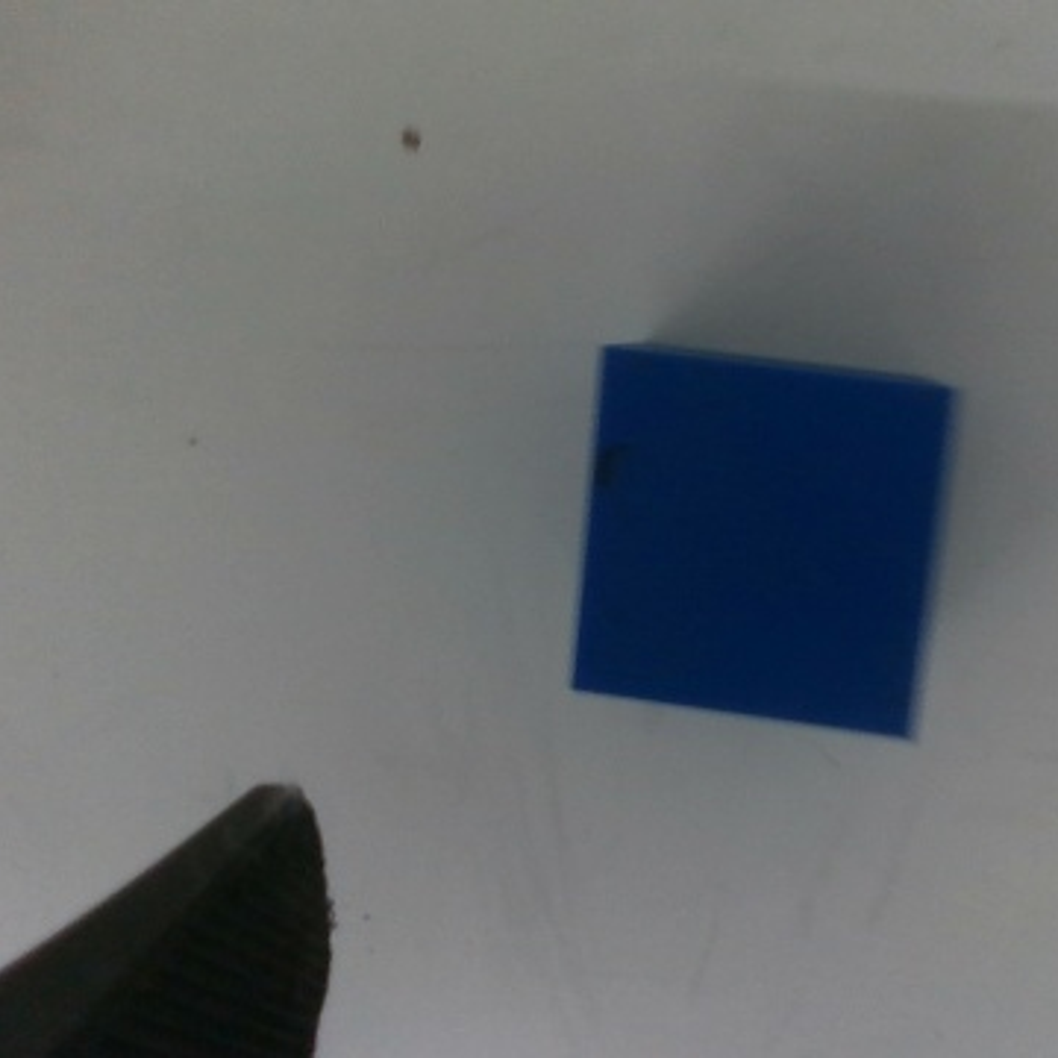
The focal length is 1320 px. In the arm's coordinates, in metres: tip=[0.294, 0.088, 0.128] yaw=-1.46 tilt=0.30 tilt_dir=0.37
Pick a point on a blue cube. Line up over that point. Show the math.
Blue cube: at (765, 459)
Going straight down, the gripper lands at: (732, 728)
Offset right in the image ≈ 0.004 m
Offset up in the image ≈ 0.038 m
Image right, in the arm's axes = (cos(yaw), sin(yaw)) = (cos(-1.46), sin(-1.46)) = (0.111, -0.994)
Image up, in the arm's axes = (-sin(yaw), cos(yaw)) = (0.994, 0.111)
Move = offset right * image right + offset up * image up = 0.004 * (0.111, -0.994) + 0.038 * (0.994, 0.111) = (0.038, 0.000) m
Target = tip + move = (0.294, 0.088) + (0.038, 0.000) = (0.332, 0.088) m
Distance to move = sqrt(0.038^2 + 0.000^2) = 0.038 m
Lined up before moving (within 0.02 m)? 0.038 >= 0.02, so no
